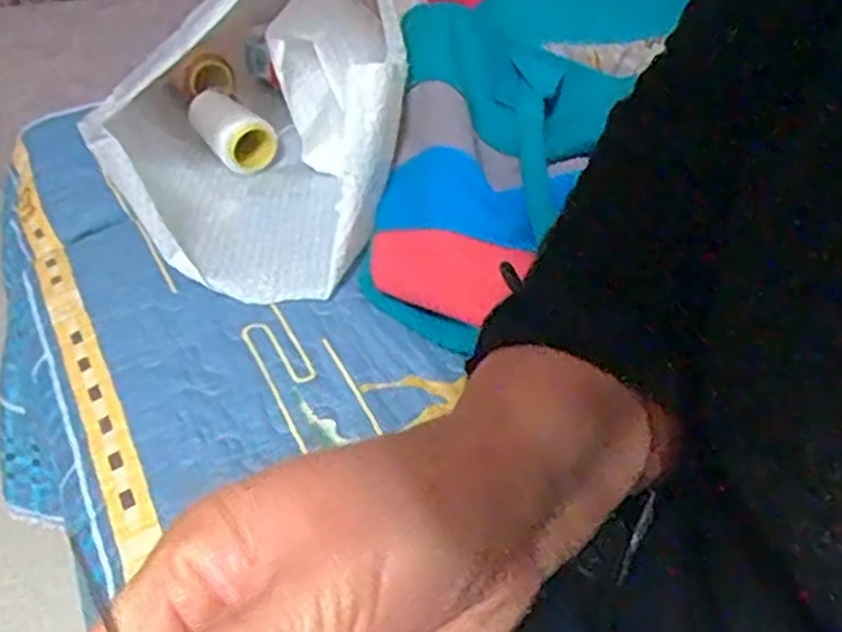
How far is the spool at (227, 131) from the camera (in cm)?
80.9
